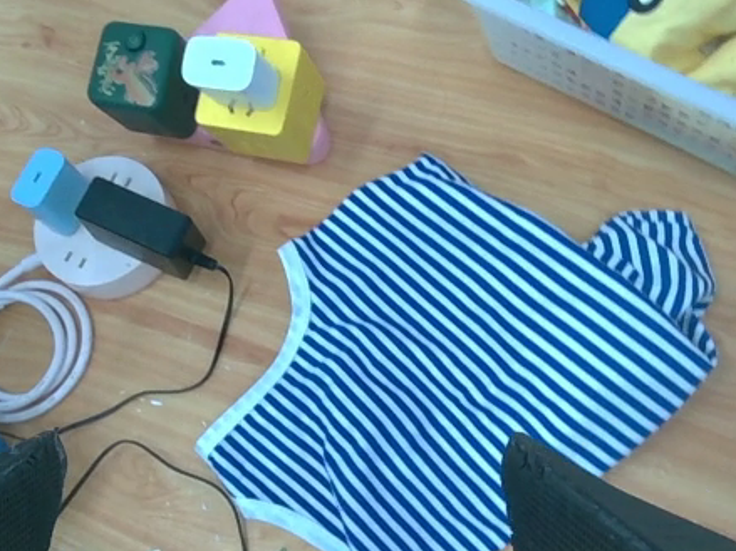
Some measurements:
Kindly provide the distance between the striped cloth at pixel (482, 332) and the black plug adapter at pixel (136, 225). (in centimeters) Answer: 22.2 cm.
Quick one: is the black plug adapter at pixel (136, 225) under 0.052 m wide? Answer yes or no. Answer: Yes.
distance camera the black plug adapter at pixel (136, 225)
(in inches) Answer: 17.7 in.
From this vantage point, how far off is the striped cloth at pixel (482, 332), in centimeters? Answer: 43.4 cm.
